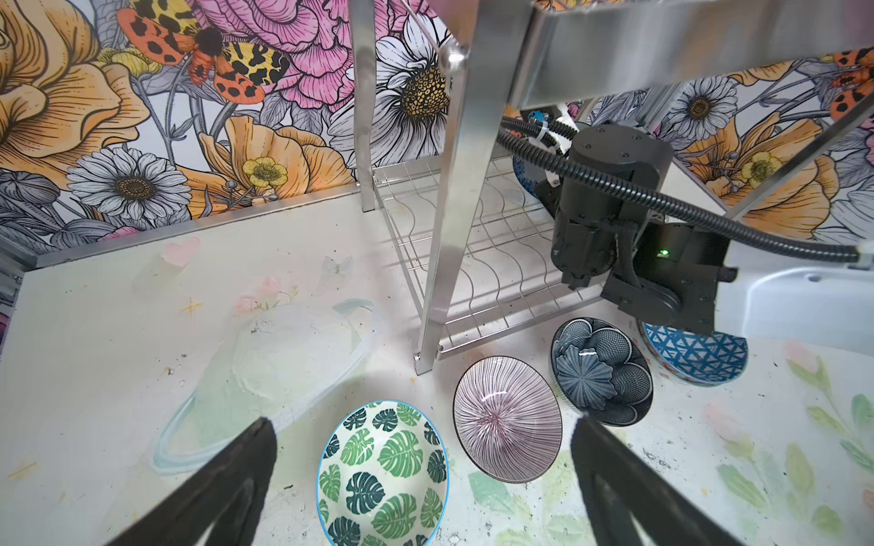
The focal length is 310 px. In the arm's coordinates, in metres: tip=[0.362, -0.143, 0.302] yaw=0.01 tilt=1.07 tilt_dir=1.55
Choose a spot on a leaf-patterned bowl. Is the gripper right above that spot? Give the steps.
Leaf-patterned bowl: at (383, 472)
Spot straight below the gripper: (407, 475)
Gap right in the picture ~ -0.025 m
Gap up in the picture ~ 0.003 m
Picture right, in the arm's axes = (cos(yaw), sin(yaw)) = (cos(0.01), sin(0.01)) = (1.000, 0.010)
Picture up, in the arm's axes = (-sin(yaw), cos(yaw)) = (-0.010, 1.000)
Move = gap right * picture right + gap up * picture up = -0.025 * (1.000, 0.010) + 0.003 * (-0.010, 1.000) = (-0.025, 0.003) m
New position = tip + move = (0.362, -0.143) + (-0.025, 0.003) = (0.337, -0.140) m
Distance to move = sqrt((-0.025)**2 + 0.003**2) = 0.025 m
Lined up (within 0.02 m)? 0.025 >= 0.02, so no
